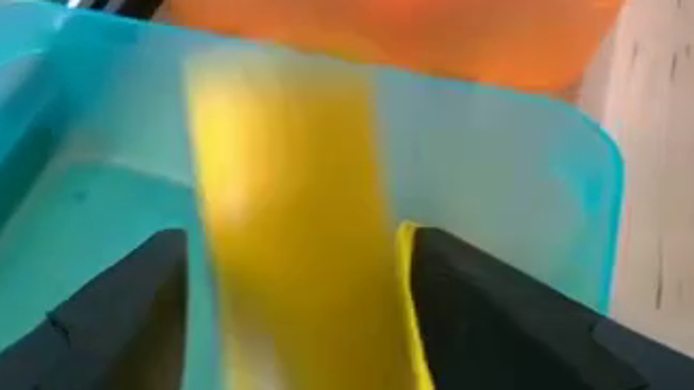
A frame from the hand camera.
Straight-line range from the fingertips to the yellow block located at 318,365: 0.6 in.
